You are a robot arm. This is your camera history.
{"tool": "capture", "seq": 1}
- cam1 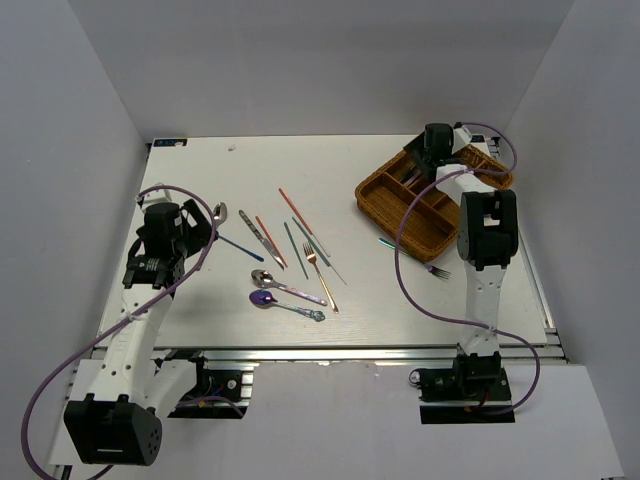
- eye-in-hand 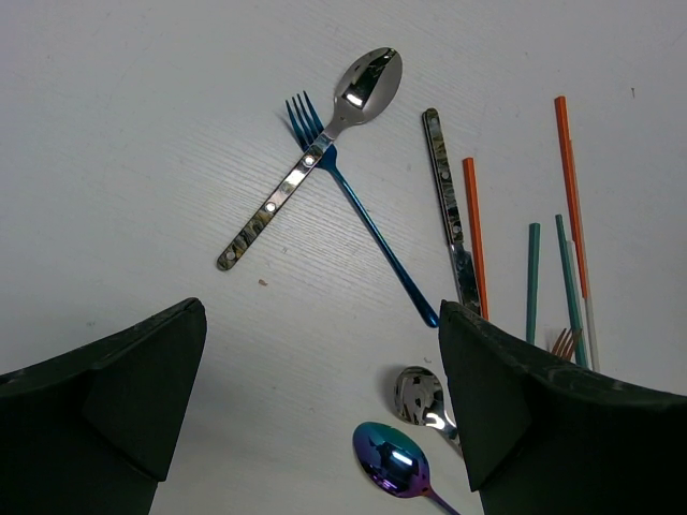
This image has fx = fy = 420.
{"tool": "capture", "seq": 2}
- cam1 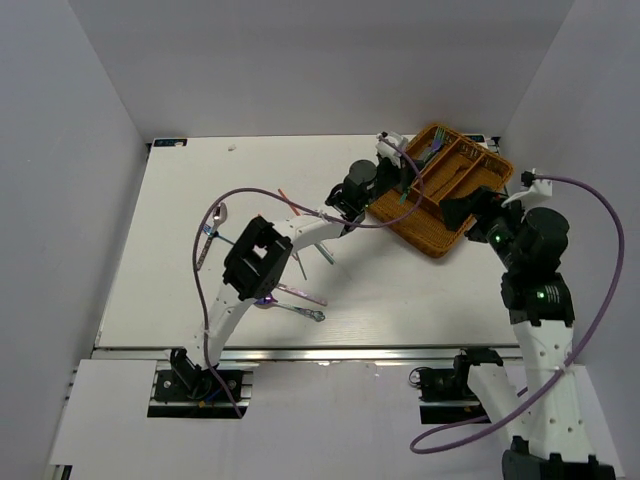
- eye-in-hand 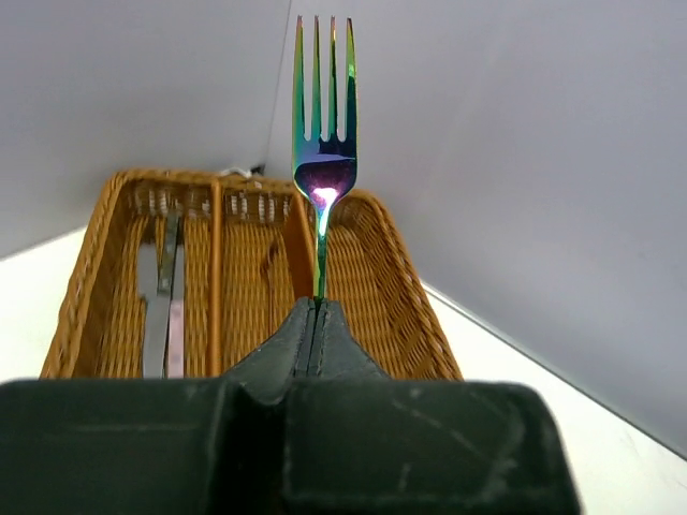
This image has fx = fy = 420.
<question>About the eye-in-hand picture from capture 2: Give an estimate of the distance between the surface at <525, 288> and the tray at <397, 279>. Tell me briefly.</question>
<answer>Approximately 166 mm.</answer>
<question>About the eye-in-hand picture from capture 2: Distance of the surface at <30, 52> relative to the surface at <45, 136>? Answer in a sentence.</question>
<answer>That's roughly 68 mm.</answer>
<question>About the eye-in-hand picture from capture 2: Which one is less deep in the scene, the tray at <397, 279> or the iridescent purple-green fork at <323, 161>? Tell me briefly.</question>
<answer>The iridescent purple-green fork, by the look of it.</answer>
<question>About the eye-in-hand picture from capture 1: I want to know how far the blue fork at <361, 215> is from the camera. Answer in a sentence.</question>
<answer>It's roughly 340 mm from the lens.</answer>
